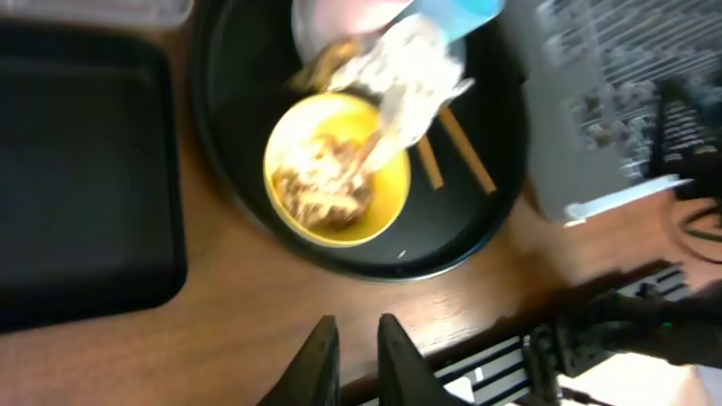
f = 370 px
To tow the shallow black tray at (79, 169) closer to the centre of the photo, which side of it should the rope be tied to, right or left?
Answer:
Right
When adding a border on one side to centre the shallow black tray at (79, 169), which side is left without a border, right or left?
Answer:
Right
